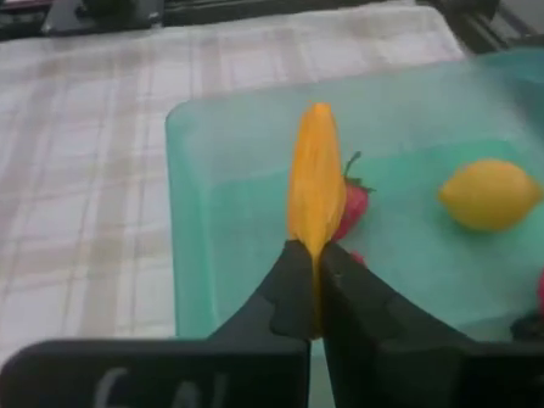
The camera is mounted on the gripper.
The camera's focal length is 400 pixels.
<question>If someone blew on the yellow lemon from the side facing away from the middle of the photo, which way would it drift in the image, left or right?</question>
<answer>Left</answer>
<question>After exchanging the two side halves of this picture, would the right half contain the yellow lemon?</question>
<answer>No</answer>
